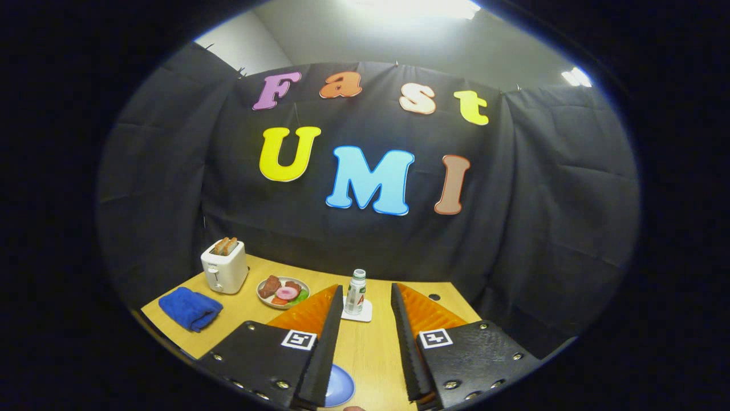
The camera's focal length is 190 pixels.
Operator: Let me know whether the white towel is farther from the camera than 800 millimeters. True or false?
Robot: I don't see any white towel in this image.
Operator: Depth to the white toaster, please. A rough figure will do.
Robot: ~427 millimeters
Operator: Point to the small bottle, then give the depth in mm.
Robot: (356, 293), 513 millimeters
